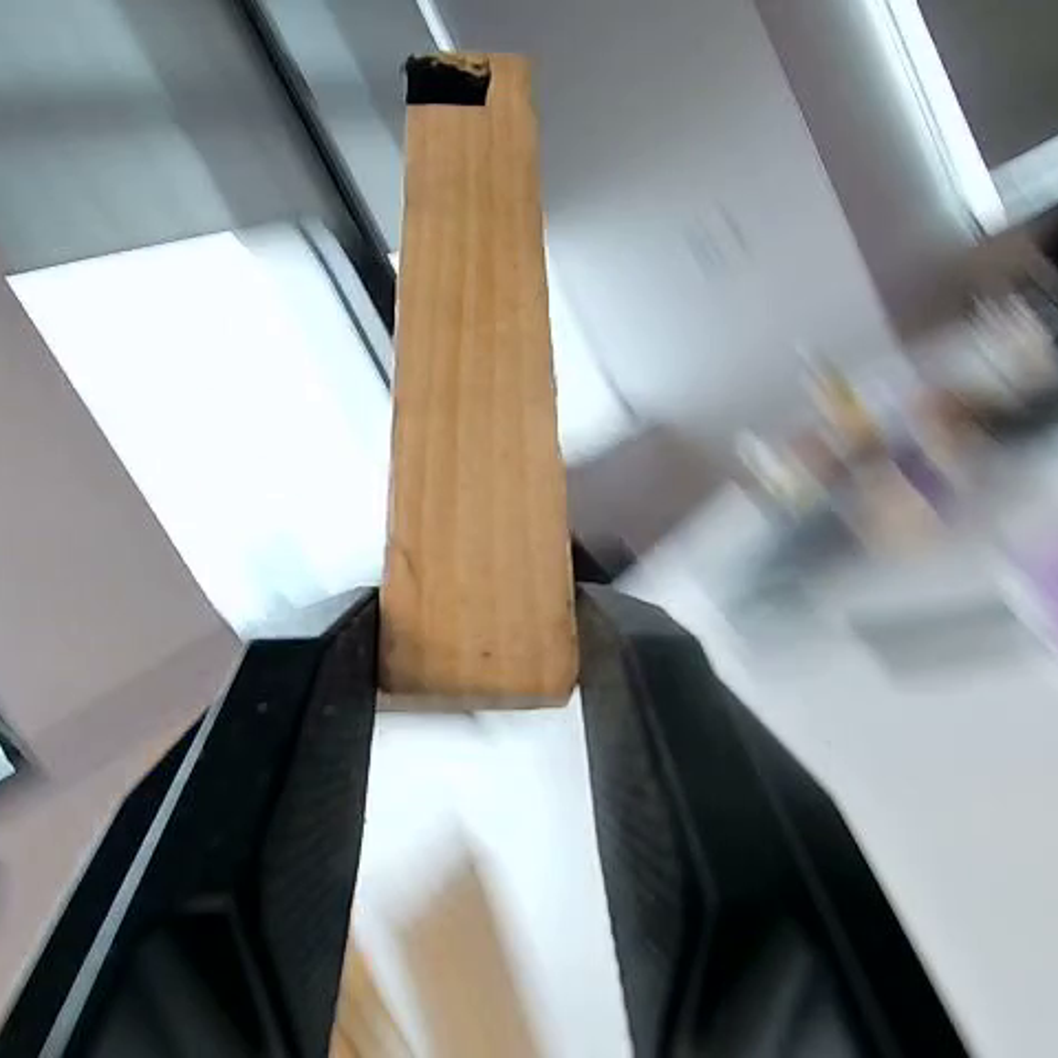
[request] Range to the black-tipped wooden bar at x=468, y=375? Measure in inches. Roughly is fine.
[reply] 5 inches.
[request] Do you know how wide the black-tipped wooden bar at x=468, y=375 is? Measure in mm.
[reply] About 28 millimetres across.
